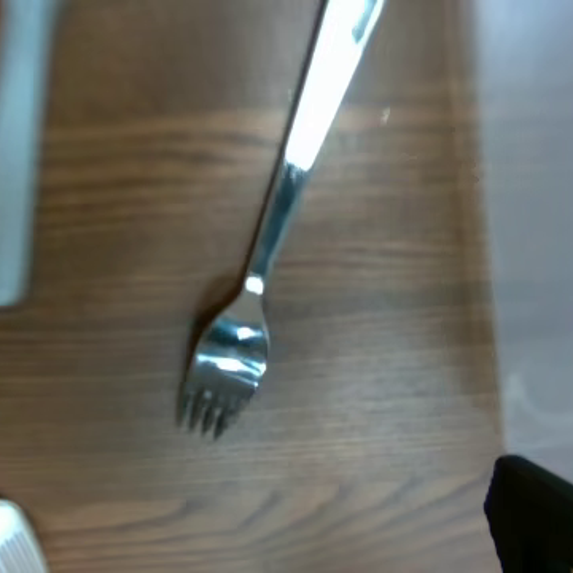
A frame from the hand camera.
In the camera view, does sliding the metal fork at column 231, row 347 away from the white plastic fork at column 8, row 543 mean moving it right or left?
right
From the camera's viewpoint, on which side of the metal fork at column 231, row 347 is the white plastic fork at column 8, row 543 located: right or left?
left
